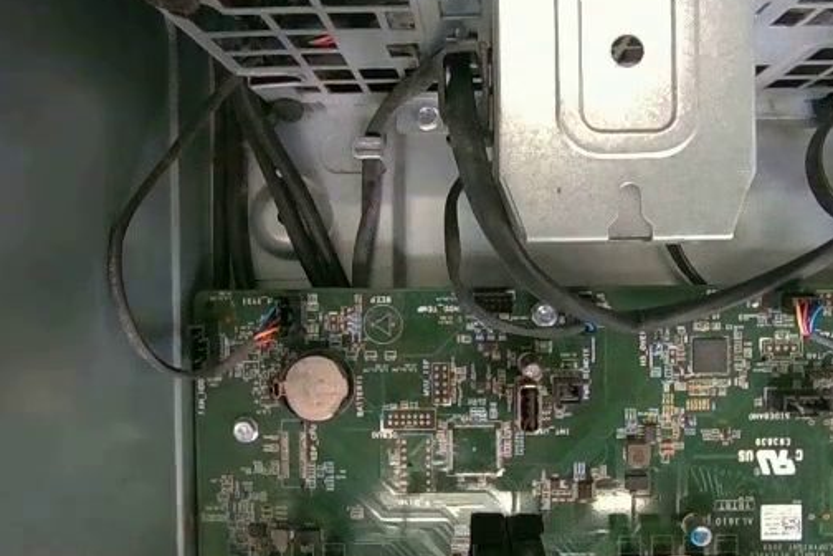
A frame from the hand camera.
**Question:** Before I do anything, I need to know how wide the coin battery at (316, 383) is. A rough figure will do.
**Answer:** 2 centimetres

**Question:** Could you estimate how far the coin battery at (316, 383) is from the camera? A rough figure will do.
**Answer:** 20 centimetres

